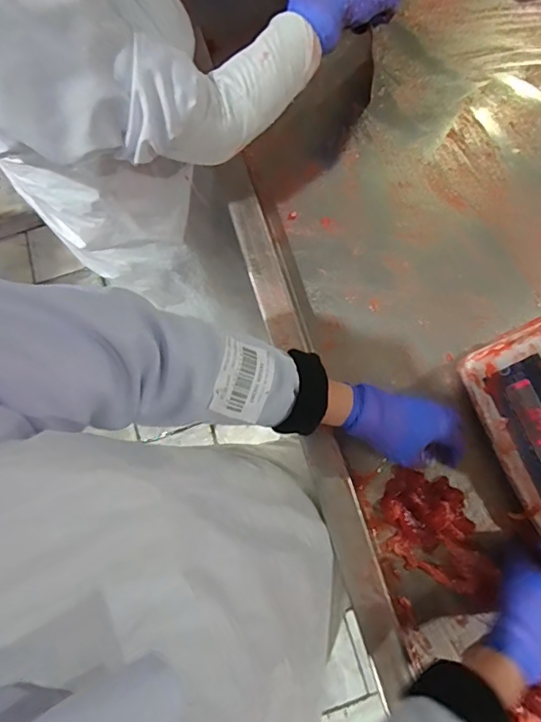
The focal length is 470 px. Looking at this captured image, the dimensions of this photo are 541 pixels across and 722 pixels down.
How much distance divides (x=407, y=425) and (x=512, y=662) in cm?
21.8

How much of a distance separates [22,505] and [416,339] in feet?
1.581

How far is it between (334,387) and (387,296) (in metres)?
0.198

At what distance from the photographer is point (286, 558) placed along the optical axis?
0.328 meters

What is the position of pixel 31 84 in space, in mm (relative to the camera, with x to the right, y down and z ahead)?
(-179, -218, 388)

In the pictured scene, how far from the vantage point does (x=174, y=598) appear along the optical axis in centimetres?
20.6

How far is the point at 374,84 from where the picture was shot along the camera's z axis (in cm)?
64.7

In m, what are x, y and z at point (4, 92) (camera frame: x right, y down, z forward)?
(-0.197, -0.208, 0.385)

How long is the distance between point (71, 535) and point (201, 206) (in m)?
0.601

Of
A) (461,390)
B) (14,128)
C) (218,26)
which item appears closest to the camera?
(14,128)

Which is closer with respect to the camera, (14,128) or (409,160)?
(14,128)

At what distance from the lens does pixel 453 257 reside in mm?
599

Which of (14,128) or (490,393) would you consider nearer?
(14,128)

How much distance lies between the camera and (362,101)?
0.652 meters

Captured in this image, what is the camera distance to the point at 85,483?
216 millimetres

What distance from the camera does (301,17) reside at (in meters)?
0.501

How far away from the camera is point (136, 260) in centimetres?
74.2

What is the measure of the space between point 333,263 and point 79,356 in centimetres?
38.1

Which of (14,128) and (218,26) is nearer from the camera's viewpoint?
(14,128)

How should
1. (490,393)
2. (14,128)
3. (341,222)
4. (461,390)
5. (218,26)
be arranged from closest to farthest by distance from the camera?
(14,128)
(490,393)
(461,390)
(341,222)
(218,26)

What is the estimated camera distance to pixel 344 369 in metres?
0.579

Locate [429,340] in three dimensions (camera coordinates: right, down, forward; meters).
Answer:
(0.208, -0.029, 0.574)

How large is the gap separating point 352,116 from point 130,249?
37.5 cm
